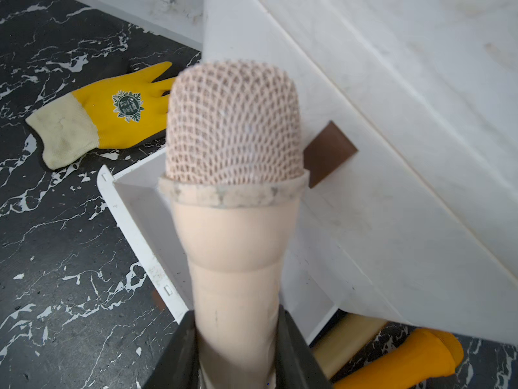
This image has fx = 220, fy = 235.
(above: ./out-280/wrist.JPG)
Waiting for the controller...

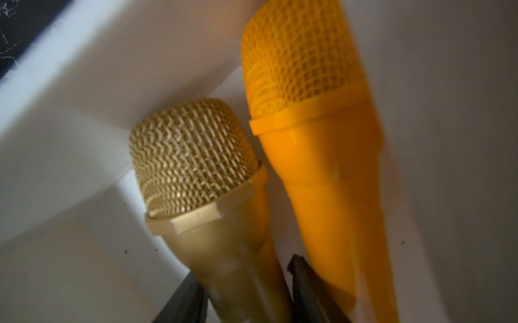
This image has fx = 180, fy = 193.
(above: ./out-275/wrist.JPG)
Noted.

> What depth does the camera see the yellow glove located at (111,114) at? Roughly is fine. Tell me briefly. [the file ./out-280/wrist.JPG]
Approximately 28 cm.
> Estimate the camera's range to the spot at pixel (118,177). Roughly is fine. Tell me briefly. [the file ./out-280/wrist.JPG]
About 21 cm.
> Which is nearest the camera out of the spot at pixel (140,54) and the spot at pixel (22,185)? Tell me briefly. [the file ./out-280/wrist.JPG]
The closer one is the spot at pixel (22,185).
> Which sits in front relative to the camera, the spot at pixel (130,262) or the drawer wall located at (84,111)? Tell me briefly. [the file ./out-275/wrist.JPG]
The drawer wall located at (84,111), I think.
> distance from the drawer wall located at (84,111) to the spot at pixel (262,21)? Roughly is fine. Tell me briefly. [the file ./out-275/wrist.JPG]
My estimate is 6 cm.
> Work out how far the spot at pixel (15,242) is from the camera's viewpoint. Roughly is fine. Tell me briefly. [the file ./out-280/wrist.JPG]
Around 23 cm.
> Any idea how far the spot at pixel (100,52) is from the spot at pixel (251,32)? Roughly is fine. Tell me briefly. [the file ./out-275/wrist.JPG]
~4 cm
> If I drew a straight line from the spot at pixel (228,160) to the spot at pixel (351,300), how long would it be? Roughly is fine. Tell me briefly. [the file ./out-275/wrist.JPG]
About 7 cm.
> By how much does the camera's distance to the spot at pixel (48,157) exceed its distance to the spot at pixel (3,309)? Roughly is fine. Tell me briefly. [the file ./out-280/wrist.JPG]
Close to 4 cm.
